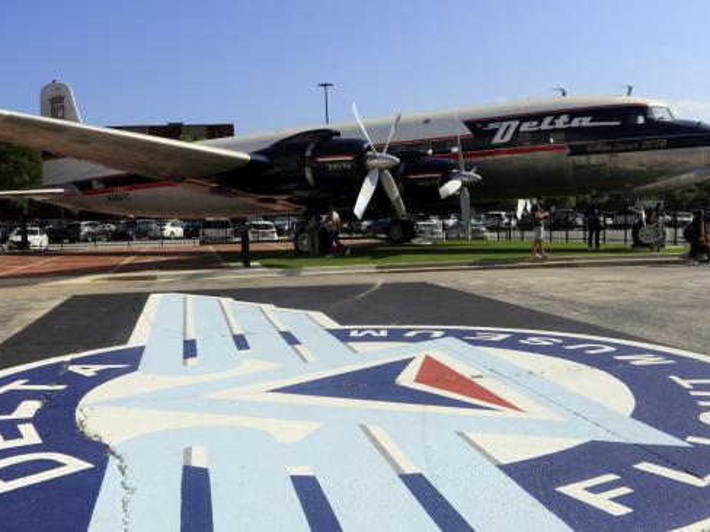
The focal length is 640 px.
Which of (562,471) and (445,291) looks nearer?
(562,471)

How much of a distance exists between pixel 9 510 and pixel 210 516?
45.7 inches

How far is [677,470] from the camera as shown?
400 centimetres

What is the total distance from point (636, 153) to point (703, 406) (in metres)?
17.3

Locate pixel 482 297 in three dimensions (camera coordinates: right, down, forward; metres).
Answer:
(2.48, 0.61, 12.50)

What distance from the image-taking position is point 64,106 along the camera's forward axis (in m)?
29.1

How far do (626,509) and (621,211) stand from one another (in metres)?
72.9

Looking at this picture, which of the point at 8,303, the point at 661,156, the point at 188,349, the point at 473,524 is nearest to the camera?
the point at 473,524

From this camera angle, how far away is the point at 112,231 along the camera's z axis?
59.2m

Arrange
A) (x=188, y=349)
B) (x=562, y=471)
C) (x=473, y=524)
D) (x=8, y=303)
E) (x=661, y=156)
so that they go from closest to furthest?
(x=473, y=524) < (x=562, y=471) < (x=188, y=349) < (x=8, y=303) < (x=661, y=156)

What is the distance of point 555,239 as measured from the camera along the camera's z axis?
42.3 m

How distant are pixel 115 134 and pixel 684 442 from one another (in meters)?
16.6

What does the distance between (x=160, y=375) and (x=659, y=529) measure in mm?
4946

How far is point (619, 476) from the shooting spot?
12.9 ft

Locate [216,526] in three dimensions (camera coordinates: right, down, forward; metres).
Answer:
(-0.73, 1.36, 3.34)

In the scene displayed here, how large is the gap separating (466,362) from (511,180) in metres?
16.8

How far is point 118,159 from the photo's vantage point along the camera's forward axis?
65.0 ft

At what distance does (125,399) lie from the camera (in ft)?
19.0

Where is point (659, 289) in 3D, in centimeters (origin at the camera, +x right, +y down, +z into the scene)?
(622, 49, 1310)

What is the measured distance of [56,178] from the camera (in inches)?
1131

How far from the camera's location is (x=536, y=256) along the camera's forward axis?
1959 cm

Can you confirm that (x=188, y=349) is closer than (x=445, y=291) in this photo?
Yes

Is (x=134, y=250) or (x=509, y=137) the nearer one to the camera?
(x=509, y=137)
